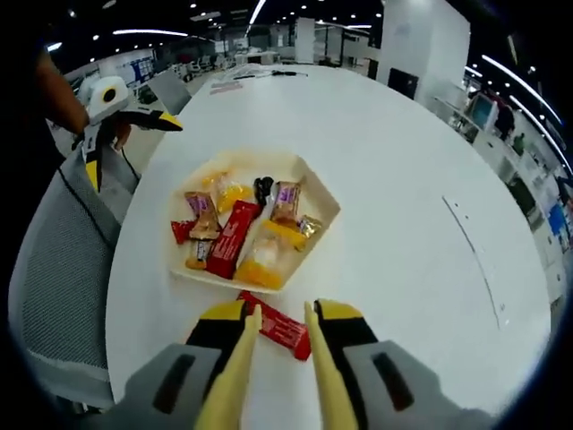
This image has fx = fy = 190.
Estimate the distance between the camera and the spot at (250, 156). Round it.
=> roughly 27 centimetres
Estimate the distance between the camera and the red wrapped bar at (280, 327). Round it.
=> roughly 15 centimetres
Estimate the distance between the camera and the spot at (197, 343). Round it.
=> roughly 6 centimetres
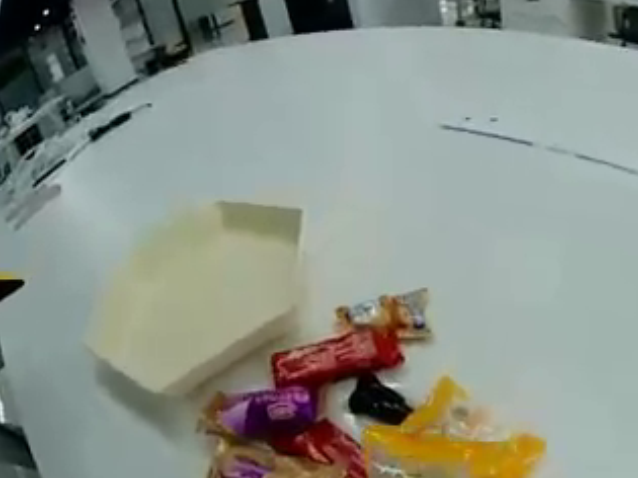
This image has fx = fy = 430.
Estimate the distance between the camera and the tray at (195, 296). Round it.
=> roughly 37 centimetres
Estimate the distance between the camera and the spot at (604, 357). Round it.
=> roughly 21 centimetres
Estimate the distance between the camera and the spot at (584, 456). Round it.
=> roughly 17 centimetres
